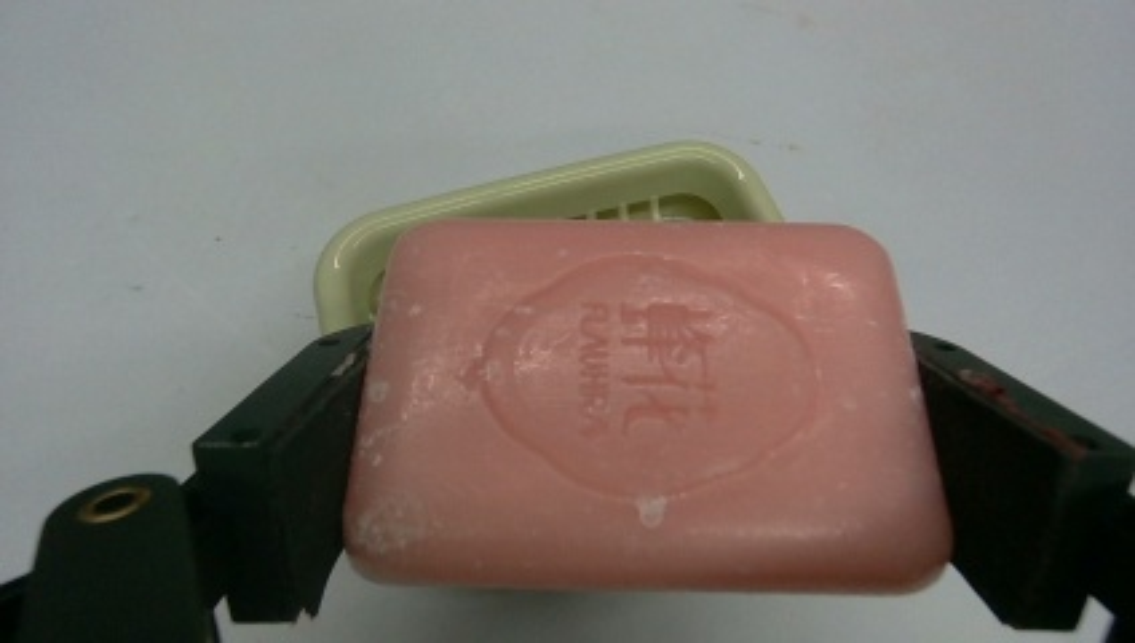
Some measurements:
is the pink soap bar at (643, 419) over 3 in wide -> No.
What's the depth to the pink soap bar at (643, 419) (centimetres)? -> 7.2 cm.
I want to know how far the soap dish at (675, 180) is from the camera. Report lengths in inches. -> 6.6 in.
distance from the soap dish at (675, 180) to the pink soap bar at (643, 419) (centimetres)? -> 11.1 cm.
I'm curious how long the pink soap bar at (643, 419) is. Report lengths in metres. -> 0.073 m.
